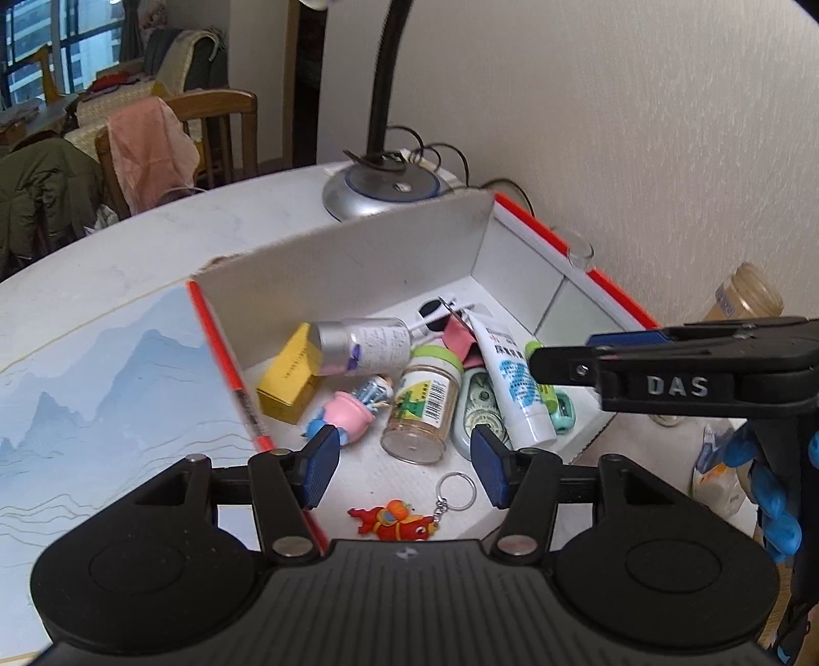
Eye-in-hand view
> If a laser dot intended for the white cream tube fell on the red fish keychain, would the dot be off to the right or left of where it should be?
left
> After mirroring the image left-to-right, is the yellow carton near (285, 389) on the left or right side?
right
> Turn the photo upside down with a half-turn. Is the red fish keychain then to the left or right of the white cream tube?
right
